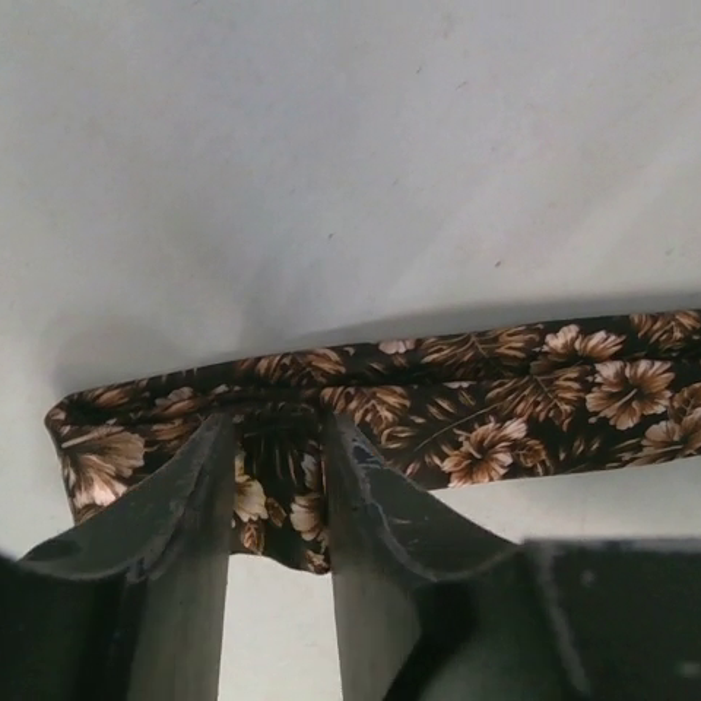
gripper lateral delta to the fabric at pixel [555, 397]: 75 mm right
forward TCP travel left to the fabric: 15 mm
